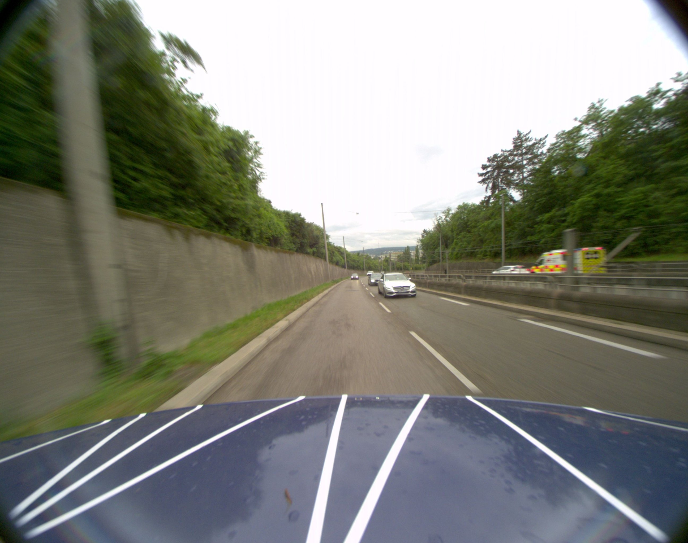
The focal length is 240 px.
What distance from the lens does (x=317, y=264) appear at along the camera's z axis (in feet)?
85.7

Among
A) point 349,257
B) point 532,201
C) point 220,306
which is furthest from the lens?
point 349,257

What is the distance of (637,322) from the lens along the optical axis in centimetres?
511

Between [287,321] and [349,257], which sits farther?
[349,257]

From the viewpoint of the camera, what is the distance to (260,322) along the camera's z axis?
24.0 feet

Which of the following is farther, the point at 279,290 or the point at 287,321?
the point at 279,290

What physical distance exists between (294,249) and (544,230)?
30633 mm

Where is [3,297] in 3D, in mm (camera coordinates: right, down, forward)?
(-3473, 240, 2453)

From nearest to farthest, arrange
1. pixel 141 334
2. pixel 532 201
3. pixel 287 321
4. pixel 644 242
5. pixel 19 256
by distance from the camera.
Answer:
pixel 19 256 < pixel 141 334 < pixel 287 321 < pixel 644 242 < pixel 532 201

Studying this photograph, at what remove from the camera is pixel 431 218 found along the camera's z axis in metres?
76.9

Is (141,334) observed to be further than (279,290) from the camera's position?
No

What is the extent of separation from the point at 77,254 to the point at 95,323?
94 centimetres

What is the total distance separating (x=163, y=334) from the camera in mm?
4389

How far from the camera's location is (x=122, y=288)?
12.3ft

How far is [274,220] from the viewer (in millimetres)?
16597

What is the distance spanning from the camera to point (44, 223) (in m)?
2.90

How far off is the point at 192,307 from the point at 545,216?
121ft

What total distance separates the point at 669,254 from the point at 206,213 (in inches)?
1242

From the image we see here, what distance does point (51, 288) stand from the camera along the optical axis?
9.39 feet

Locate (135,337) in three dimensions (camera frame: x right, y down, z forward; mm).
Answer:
(-3337, 996, 3835)

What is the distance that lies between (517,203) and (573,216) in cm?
2152

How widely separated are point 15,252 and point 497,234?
53.9 metres

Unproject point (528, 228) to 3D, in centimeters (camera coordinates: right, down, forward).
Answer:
(2392, -593, 3164)
